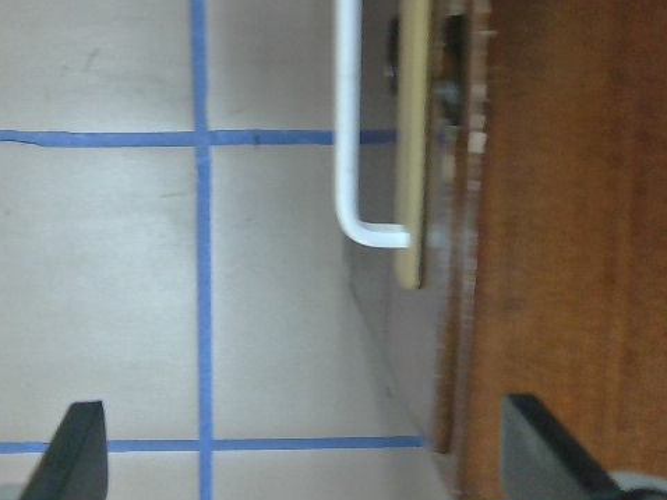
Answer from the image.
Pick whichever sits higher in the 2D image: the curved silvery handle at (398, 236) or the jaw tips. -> the curved silvery handle at (398, 236)
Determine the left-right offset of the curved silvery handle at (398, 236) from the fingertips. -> right 2.1 inches
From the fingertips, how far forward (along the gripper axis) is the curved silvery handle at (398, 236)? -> about 5.0 inches
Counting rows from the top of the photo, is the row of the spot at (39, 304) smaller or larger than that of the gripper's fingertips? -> smaller
